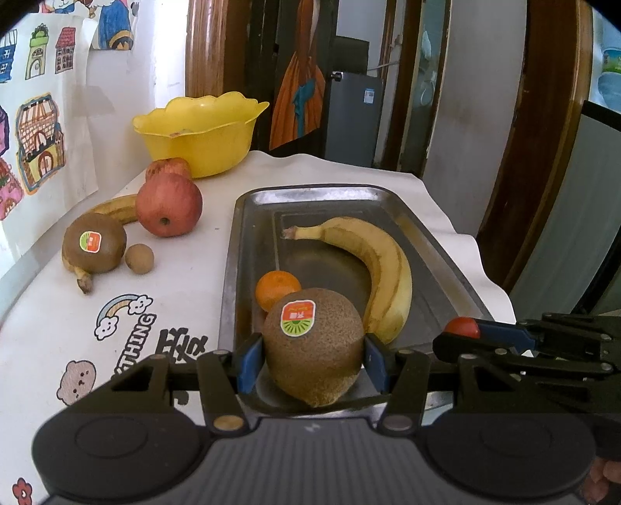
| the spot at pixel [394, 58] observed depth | 1.79m |
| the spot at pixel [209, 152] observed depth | 0.36m |
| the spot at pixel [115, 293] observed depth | 0.21m |
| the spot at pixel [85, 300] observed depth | 0.19m |
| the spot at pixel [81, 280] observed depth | 0.19m |
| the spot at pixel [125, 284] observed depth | 0.21m |
